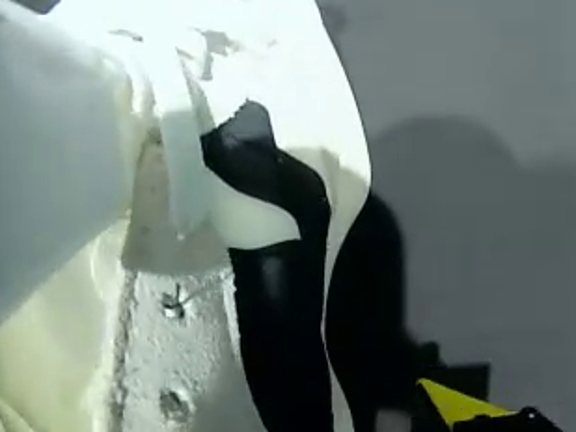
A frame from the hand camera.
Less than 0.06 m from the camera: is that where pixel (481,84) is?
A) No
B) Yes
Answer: A
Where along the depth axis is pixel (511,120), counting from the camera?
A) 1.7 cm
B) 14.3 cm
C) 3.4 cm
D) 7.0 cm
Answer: B
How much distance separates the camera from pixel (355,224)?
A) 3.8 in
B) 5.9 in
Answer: B
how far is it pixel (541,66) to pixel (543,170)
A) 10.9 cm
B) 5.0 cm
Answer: B
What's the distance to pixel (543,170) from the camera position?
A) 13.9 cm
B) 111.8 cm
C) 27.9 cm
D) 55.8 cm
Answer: A
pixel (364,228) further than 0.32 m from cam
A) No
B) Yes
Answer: A
